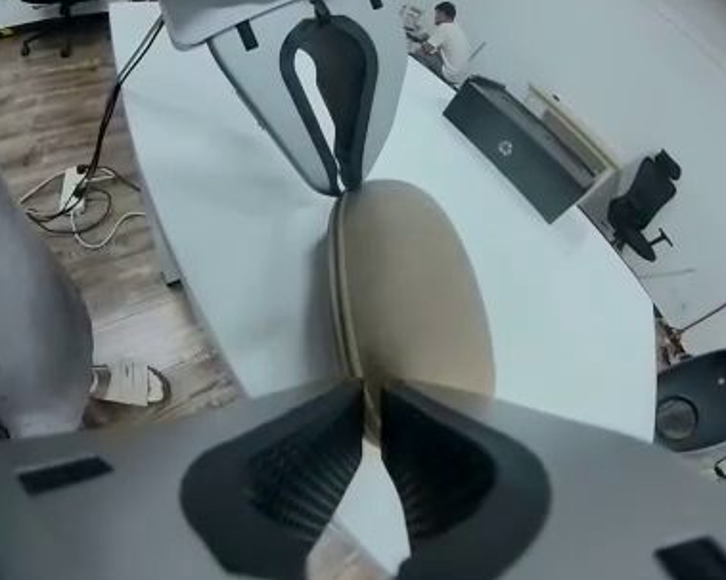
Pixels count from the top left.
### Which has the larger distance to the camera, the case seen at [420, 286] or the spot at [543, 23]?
The spot at [543, 23].

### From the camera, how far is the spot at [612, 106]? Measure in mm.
1788 millimetres.

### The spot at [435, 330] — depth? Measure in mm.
133 millimetres.

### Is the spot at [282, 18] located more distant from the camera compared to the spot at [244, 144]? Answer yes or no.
No.

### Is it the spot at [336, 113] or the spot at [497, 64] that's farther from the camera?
The spot at [497, 64].

